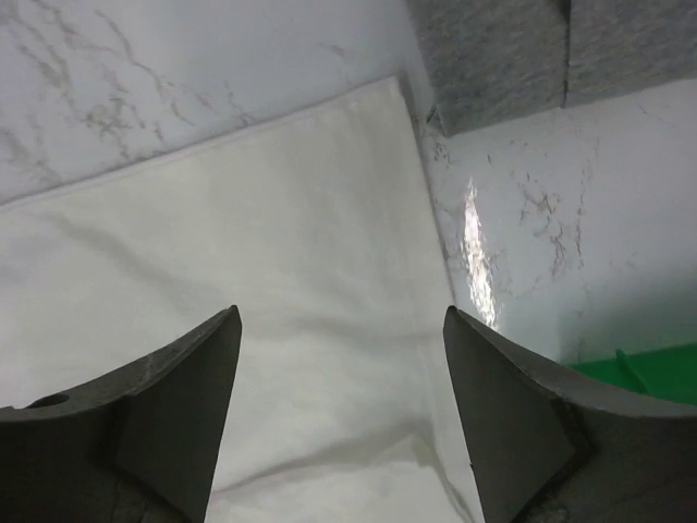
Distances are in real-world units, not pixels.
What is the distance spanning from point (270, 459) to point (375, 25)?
0.906ft

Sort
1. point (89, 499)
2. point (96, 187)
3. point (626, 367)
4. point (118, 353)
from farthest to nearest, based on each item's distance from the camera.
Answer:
point (118, 353)
point (96, 187)
point (626, 367)
point (89, 499)

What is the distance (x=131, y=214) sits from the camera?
0.815 ft

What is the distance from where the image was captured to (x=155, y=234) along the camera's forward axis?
25.1 cm

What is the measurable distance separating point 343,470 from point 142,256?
0.194 meters

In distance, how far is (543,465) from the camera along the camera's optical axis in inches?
2.98

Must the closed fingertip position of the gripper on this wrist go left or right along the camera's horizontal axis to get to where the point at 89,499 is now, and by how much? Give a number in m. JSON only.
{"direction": "left", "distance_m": 0.038}

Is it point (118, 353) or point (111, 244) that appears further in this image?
point (118, 353)

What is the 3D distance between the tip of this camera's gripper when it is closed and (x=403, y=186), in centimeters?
9.9

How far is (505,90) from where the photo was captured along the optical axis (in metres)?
0.174

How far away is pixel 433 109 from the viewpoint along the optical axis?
0.207m

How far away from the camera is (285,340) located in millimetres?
262

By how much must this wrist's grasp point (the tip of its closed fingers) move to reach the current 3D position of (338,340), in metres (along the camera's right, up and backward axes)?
(-0.003, -0.026, -0.108)

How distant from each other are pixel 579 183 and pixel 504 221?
0.039 m

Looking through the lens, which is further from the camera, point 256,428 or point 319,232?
point 256,428

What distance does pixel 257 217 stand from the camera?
9.37 inches

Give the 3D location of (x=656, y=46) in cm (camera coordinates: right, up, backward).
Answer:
(11.6, 8.1, -15.8)

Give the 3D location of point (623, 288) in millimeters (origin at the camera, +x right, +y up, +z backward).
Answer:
(146, -14, -222)

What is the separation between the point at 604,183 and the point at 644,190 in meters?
0.019

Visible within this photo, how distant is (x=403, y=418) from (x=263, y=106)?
20.3 centimetres

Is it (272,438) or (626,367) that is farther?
(272,438)

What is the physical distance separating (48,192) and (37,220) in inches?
0.85

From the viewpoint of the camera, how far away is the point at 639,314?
0.740 feet

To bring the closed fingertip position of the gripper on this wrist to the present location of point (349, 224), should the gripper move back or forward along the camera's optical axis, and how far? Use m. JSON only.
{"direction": "forward", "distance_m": 0.083}

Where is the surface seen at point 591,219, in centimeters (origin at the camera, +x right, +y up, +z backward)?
(12.4, 2.2, -21.3)

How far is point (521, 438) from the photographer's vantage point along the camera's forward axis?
0.280 feet

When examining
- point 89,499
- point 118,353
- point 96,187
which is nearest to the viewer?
point 89,499
